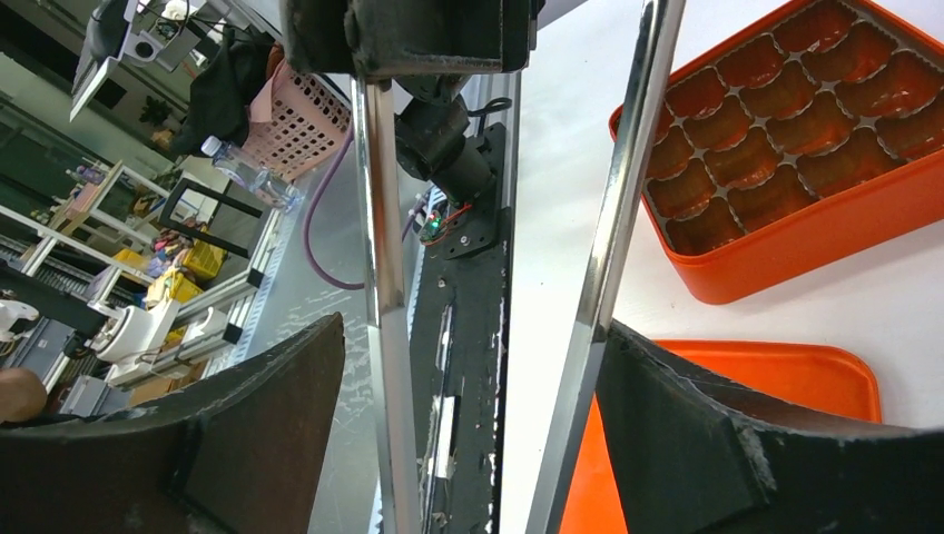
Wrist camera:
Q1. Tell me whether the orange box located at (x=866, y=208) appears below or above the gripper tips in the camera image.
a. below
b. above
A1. b

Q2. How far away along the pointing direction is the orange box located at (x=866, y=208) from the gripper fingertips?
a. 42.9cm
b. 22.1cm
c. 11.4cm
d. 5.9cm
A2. c

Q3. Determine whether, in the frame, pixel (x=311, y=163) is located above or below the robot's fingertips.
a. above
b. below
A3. a

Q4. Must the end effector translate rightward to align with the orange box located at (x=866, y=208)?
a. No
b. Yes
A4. b

